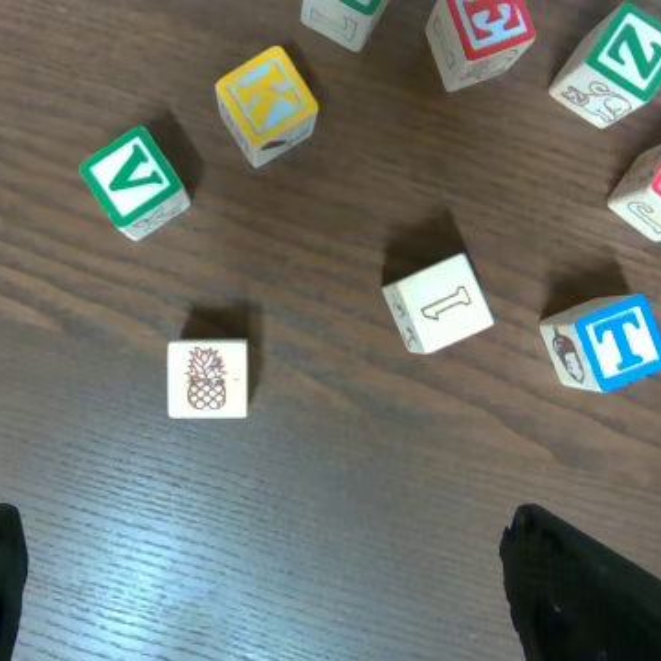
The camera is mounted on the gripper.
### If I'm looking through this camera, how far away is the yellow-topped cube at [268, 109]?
228 mm

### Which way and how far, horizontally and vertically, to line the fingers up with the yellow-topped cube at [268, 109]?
4 mm right and 48 mm up

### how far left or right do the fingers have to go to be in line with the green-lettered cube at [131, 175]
49 mm left

